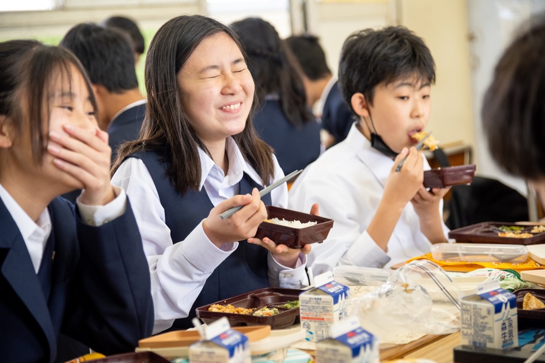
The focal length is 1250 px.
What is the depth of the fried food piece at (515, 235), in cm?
262.5
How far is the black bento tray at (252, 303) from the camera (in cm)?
215.0
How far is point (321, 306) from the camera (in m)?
2.051
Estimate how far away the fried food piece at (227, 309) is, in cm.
214.9
